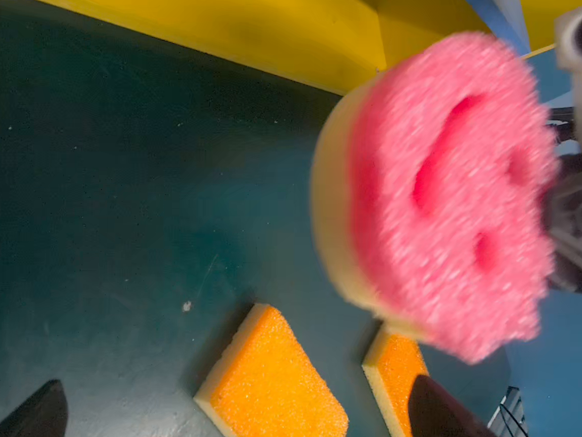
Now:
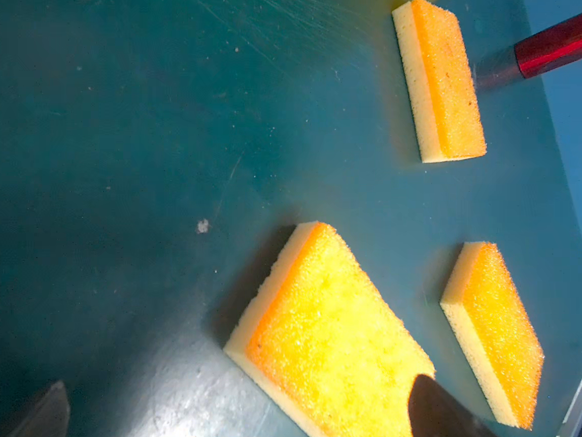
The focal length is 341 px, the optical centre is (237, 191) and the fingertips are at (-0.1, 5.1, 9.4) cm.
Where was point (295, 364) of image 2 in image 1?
[243, 412]
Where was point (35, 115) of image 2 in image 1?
[84, 231]
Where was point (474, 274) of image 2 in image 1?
[388, 344]
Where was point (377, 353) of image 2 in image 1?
[304, 405]
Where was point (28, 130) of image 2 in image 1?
[79, 242]
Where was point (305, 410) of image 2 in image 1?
out of view
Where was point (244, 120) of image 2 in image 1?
[222, 226]
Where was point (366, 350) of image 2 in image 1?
[295, 403]
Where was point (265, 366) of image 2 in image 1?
[222, 412]
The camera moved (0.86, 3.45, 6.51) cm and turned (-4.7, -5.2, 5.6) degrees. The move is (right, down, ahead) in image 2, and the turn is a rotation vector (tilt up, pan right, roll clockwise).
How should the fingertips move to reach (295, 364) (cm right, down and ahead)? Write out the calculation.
Match in image 1: (243, 412)
Lens distortion: small
With the camera's turn undone = (243, 412) rotated by (4.7, 5.2, -5.6) degrees = (292, 373)
Disparity in y = 373 - 364 = 9 px, too small to triangulate
Estimated depth ≈ 13.5 cm
Right of the camera ≈ 2.3 cm
Down from the camera ≈ 6.4 cm
Offset = (right, down, depth) - fingertips = (2.3, 6.4, 13.5) - (-0.1, 5.1, 9.4) = (2.4, 1.3, 4.1) cm
Between the fingers? no
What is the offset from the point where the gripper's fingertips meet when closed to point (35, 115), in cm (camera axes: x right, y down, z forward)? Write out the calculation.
Match in image 1: (84, 231)
Lens distortion: small, but non-square pixels can throw off triangulation
Estimated depth ≈ 11.3 cm
Right of the camera = (x - centre x) × depth / focal length = (35 - 237) × 11.3 / 341 = -6.7 cm
Down from the camera = (y - centre y) × depth / focal length = (115 - 191) × 11.3 / 341 = -2.5 cm
Offset = (right, down, depth) - fingertips = (-6.7, -2.5, 11.3) - (-0.1, 5.1, 9.4) = (-6.6, -7.6, 1.9) cm
Between the fingers? no
